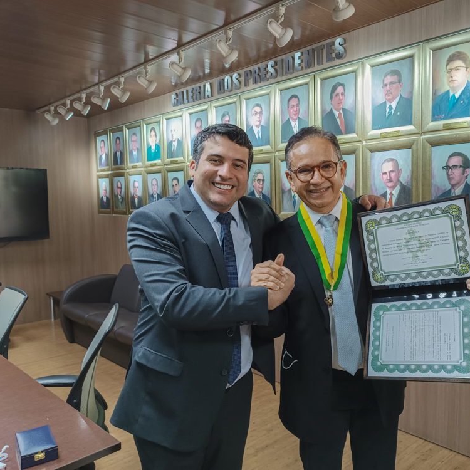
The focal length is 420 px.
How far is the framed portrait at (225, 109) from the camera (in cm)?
427.7
